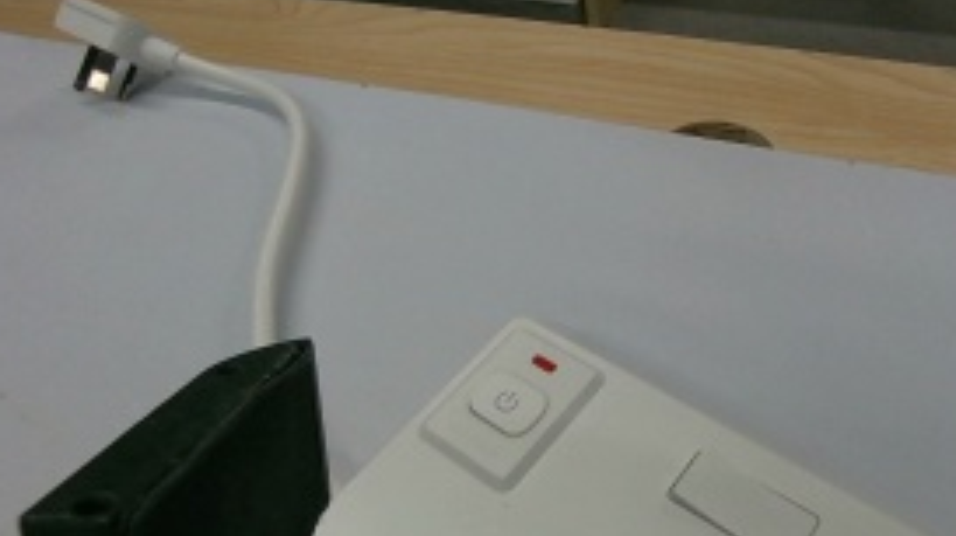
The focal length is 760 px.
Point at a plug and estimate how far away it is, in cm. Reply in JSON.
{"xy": [127, 50], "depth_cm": 31.4}
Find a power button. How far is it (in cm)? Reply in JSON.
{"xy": [509, 404], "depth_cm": 17.9}
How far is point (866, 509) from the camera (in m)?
0.156
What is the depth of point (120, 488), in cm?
6.2
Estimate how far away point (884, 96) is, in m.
0.318
